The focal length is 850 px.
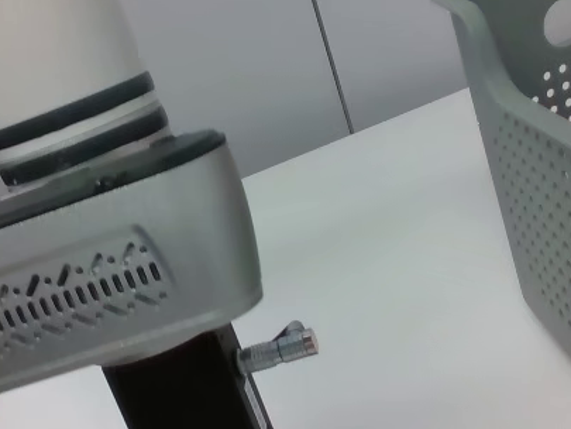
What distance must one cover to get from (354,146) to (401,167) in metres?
0.076

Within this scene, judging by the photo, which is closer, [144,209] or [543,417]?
[144,209]

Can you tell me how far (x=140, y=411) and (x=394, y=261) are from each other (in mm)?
350

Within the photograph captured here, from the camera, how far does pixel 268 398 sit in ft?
1.638

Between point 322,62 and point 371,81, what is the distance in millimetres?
53

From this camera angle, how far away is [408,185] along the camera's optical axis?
669mm

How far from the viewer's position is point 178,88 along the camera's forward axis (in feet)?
2.640

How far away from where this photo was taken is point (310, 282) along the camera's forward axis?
1.946 ft

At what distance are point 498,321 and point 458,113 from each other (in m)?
0.298

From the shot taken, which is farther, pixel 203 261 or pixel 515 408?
pixel 515 408

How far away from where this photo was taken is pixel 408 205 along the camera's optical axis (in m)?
0.643

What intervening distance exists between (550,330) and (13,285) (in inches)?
12.64

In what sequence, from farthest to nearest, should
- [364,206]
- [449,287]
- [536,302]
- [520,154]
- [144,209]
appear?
[364,206], [449,287], [536,302], [520,154], [144,209]

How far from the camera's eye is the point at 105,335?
0.223 meters

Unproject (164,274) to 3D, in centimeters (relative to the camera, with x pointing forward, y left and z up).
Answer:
(21.6, 3.1, -1.5)

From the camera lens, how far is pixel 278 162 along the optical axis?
852 mm

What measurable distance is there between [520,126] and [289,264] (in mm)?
269

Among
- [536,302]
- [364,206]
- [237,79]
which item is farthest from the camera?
[237,79]

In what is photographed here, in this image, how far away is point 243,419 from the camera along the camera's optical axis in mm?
258

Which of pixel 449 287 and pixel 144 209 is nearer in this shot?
pixel 144 209

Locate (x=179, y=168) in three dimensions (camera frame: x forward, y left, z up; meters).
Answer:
(0.209, 0.026, 0.011)

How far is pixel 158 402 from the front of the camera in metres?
0.254

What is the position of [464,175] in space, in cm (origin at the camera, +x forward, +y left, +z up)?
(65.4, -13.4, 2.9)
